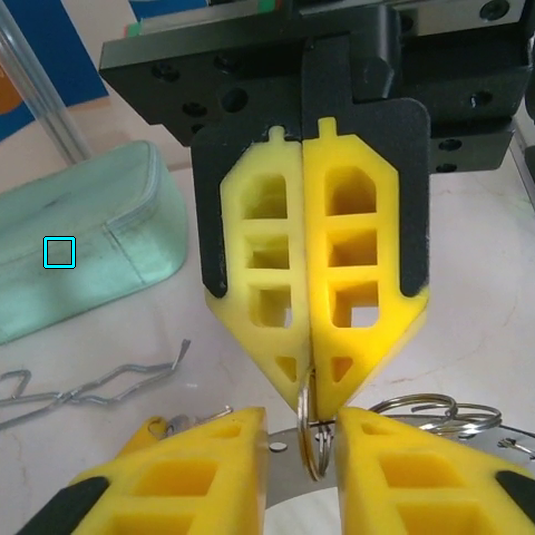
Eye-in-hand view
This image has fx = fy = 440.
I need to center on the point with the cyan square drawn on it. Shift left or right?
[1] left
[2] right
1
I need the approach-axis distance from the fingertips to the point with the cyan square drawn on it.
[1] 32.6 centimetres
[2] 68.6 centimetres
1
